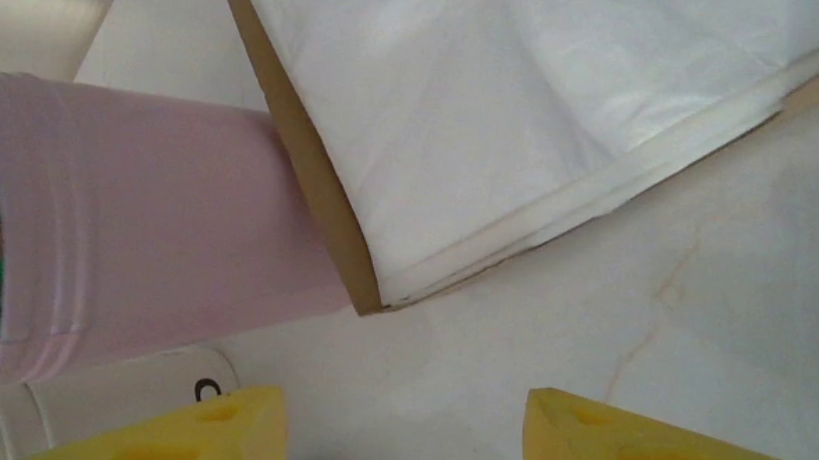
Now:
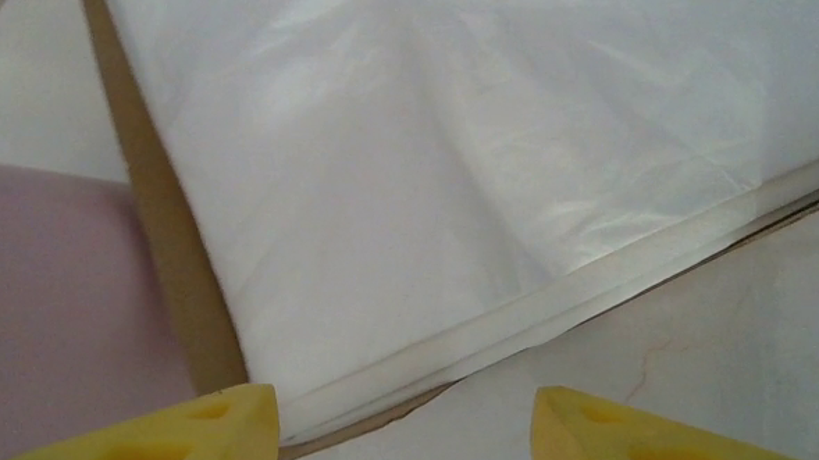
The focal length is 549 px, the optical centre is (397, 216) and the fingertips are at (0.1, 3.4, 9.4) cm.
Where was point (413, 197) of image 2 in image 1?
[498, 101]
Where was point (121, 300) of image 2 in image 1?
[271, 198]
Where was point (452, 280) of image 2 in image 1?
[531, 164]
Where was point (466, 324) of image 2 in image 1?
[544, 199]
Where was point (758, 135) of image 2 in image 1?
[784, 24]
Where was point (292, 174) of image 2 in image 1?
[398, 91]
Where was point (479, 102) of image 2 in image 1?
[551, 16]
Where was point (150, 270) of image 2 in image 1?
[291, 172]
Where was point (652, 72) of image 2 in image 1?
out of view
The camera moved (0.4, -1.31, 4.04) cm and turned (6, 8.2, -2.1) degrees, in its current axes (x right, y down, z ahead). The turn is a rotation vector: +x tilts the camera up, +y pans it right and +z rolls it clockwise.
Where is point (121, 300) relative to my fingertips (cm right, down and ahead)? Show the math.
Match in image 1: (271, 198)
Lens distortion: small
With the camera's turn undone = (271, 198) rotated by (-6, -8.2, 2.1) degrees = (184, 250)
Disparity in x = 184 - 121 = 63 px
Pixels from centre = 184 - 397 = -213 px
Depth = (focal length × move right - pixels from centre × move ahead) / disparity = (549 × 0.4 - (-213) × 4.04) / 63 = (219.6 - (-860.52)) / 63 = 1080.12 / 63 = 17.1 cm
Right of the camera = (x - centre x) × depth / focal length = (121 - 397) × 17.1 / 549 = -8.6 cm
Down from the camera = (y - centre y) × depth / focal length = (300 - 216) × 17.1 / 549 = 2.6 cm
Offset = (right, down, depth) - fingertips = (-8.6, 2.6, 17.1) - (0.1, 3.4, 9.4) = (-8.7, -0.8, 7.7) cm
Between the fingers? no
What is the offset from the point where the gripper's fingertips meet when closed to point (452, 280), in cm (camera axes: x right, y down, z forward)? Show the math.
Match in image 1: (531, 164)
Lens distortion: small
With the camera's turn undone = (531, 164) rotated by (-6, -8.2, 2.1) degrees = (450, 226)
Disparity in y = 226 - 280 = -54 px
Pixels from centre = 226 - 216 = 10 px
Depth = (focal length × move down - pixels from centre × move ahead) / disparity = (549 × (-1.31) - 10 × 4.04) / (-54) = (-719.19 - 40.4) / (-54) = -759.59 / (-54) = 14.1 cm
Right of the camera = (x - centre x) × depth / focal length = (452 - 397) × 14.1 / 549 = 1.4 cm
Down from the camera = (y - centre y) × depth / focal length = (280 - 216) × 14.1 / 549 = 1.6 cm
Offset = (right, down, depth) - fingertips = (1.4, 1.6, 14.1) - (0.1, 3.4, 9.4) = (1.3, -1.8, 4.7) cm
Between the fingers? no
